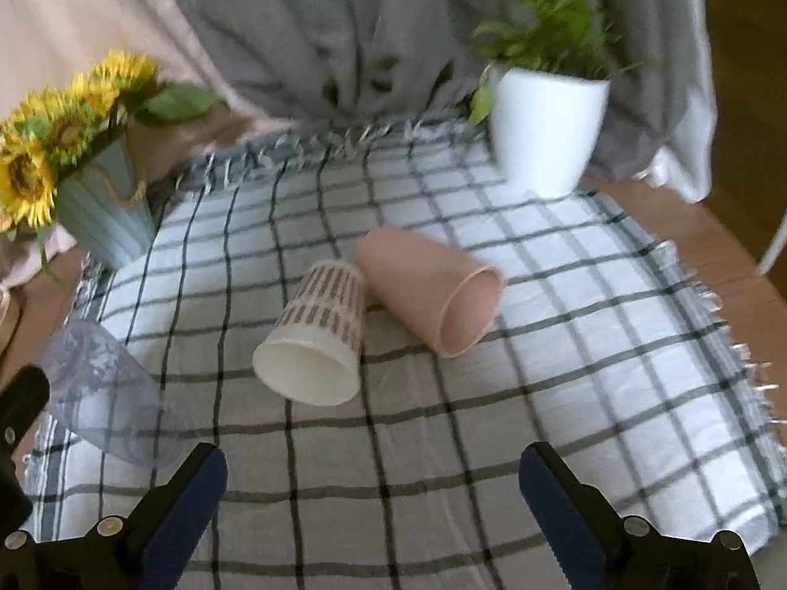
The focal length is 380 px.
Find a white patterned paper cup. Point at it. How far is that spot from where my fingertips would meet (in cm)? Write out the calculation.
Where the fingertips would meet: pixel (374, 443), depth ≈ 12.9 cm
White patterned paper cup: pixel (309, 359), depth ≈ 24.1 cm
Ahead = object depth − fingertip depth = 24.1 − 12.9 = 11.2 cm
Right of the fingertips ≈ -4.0 cm
Down from the fingertips ≈ -2.3 cm
Total distance = √(ahead² + right² + down²) = √(11.2² + (-4.0)² + (-2.3)²) = 12.1 cm
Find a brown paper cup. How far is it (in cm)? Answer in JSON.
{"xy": [440, 292], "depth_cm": 23.9}
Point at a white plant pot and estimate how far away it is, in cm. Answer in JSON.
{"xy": [547, 118], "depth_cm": 31.2}
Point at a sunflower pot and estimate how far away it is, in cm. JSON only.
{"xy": [102, 208], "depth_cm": 35.3}
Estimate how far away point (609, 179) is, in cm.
41.8
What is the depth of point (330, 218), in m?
0.413
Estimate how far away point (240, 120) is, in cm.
48.6
